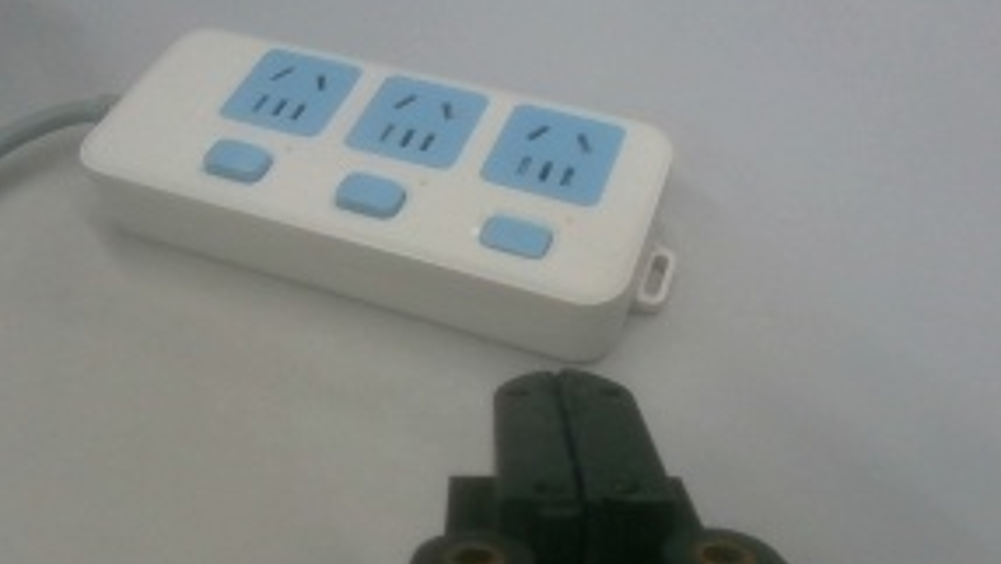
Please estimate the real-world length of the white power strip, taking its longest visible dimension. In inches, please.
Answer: 7.0 inches.
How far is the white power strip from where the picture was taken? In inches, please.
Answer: 8.2 inches.
